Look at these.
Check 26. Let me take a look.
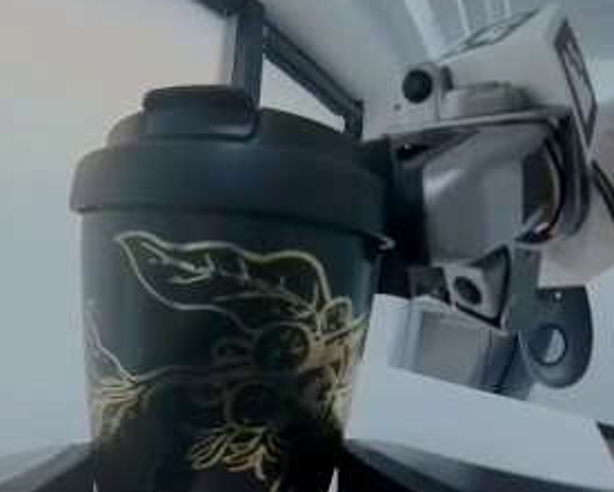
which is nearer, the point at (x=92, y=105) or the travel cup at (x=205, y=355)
From the camera's viewpoint, the closer of the point at (x=92, y=105) and the travel cup at (x=205, y=355) is the travel cup at (x=205, y=355).
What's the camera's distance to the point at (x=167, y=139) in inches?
By my estimate, the point at (x=167, y=139) is 2.9 in from the camera.
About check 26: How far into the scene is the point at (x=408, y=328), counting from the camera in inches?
Measured from the camera, the point at (x=408, y=328) is 85.2 in away.
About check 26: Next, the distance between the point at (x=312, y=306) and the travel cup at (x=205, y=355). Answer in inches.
The 3D distance between the point at (x=312, y=306) and the travel cup at (x=205, y=355) comes to 1.1 in.
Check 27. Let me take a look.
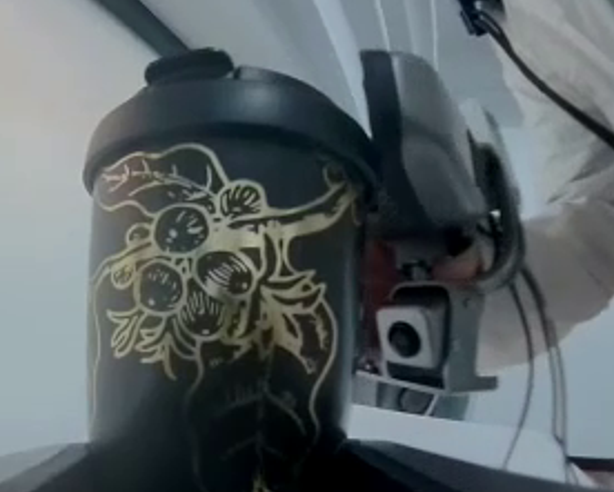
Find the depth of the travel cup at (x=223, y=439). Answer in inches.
By my estimate, the travel cup at (x=223, y=439) is 2.9 in from the camera.
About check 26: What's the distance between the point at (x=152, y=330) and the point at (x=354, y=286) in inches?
The distance from the point at (x=152, y=330) to the point at (x=354, y=286) is 2.1 in.
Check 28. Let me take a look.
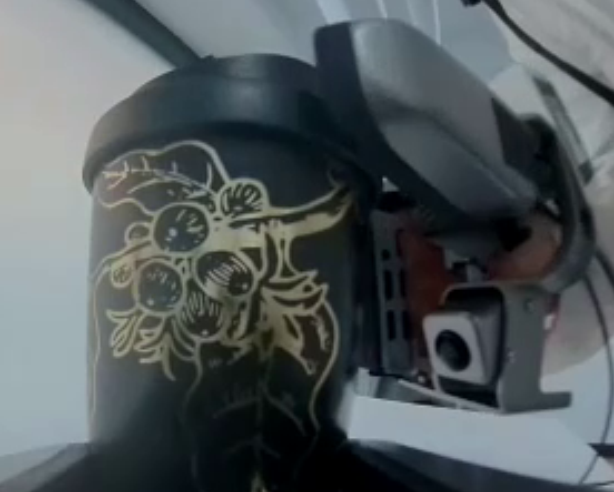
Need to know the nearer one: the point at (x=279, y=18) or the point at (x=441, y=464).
Of the two, the point at (x=279, y=18) and the point at (x=441, y=464), the one nearest the camera is the point at (x=441, y=464).
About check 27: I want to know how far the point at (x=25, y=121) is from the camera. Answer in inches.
The distance from the camera to the point at (x=25, y=121) comes out to 22.3 in.
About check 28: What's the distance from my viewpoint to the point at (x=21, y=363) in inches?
The z-distance from the camera to the point at (x=21, y=363) is 20.3 in.
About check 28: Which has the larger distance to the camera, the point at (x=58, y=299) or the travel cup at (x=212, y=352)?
When the point at (x=58, y=299) and the travel cup at (x=212, y=352) are compared by camera distance, the farther is the point at (x=58, y=299).
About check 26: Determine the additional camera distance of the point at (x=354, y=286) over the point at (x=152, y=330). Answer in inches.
The point at (x=354, y=286) is more remote from the camera than the point at (x=152, y=330) by 0.8 in.
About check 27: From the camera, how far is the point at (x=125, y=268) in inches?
The range from the camera to the point at (x=125, y=268) is 3.0 in.
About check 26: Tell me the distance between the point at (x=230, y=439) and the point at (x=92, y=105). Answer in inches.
Going straight from the point at (x=230, y=439) to the point at (x=92, y=105) covers 33.9 in.
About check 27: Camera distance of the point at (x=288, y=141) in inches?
From where the picture was taken, the point at (x=288, y=141) is about 3.5 in away.
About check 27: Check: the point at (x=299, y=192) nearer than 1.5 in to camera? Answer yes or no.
no
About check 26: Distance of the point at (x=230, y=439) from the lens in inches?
The estimated depth of the point at (x=230, y=439) from the camera is 2.9 in.
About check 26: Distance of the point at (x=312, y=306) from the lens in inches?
The point at (x=312, y=306) appears at a camera distance of 3.3 in.
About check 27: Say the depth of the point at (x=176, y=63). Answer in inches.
The distance from the camera to the point at (x=176, y=63) is 3.5 in.
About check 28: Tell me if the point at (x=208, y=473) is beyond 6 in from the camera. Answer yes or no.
no
